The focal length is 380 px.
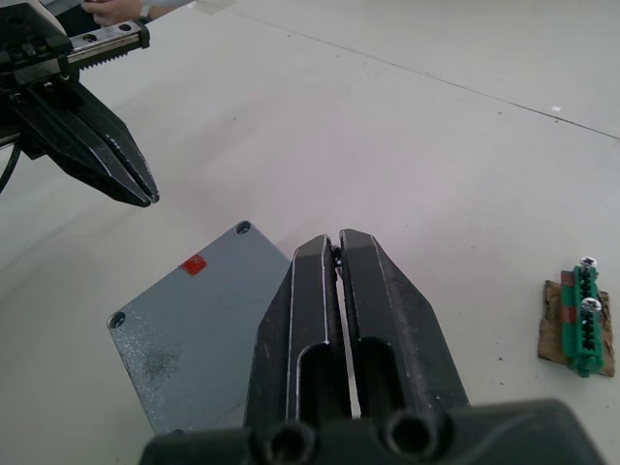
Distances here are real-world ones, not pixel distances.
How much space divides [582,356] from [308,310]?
149mm

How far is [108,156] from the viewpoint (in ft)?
0.532

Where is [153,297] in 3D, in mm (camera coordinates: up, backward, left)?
(-28, -153, 64)

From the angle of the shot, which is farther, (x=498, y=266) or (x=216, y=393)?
(x=498, y=266)

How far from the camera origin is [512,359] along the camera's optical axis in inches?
6.75

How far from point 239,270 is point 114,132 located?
3.41 inches

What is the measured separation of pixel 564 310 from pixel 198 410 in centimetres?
16.4

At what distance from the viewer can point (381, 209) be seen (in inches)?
9.69

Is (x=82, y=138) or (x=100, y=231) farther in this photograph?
(x=100, y=231)

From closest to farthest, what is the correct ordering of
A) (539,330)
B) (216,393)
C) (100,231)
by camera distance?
(216,393), (539,330), (100,231)

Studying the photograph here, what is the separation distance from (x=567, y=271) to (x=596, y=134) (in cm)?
14.7

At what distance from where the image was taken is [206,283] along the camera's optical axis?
0.153 meters

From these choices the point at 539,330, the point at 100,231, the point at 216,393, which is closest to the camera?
the point at 216,393

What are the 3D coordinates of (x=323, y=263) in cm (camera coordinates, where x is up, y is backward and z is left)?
(-0.7, -8.2, -0.3)

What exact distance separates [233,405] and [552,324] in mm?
146

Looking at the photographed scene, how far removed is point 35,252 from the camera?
26.2cm

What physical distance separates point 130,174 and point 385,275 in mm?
136

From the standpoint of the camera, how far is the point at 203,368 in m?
0.133

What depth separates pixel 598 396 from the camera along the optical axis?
0.516 feet

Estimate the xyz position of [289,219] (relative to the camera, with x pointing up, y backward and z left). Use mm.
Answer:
(7, -249, 14)

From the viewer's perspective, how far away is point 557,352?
0.540ft

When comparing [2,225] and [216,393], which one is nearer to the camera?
[216,393]

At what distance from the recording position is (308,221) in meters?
0.246
